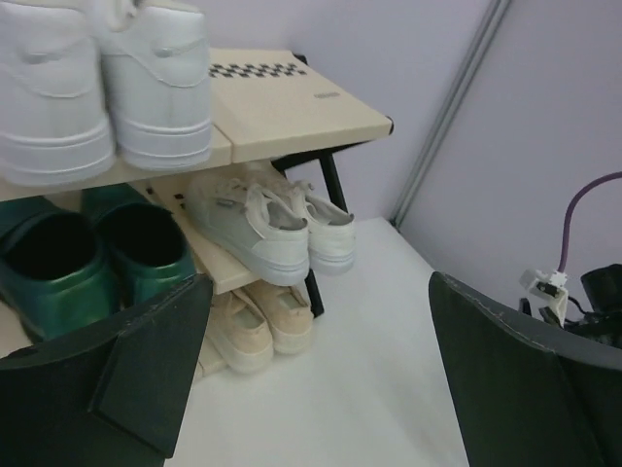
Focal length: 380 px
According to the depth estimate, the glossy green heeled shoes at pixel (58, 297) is 0.314 m from the camera.
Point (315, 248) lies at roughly 0.513 m from the camera.
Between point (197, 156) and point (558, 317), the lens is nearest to point (197, 156).
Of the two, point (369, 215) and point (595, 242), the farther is point (369, 215).
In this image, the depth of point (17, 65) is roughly 0.205 m.
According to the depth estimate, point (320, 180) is 0.876 m from the camera.
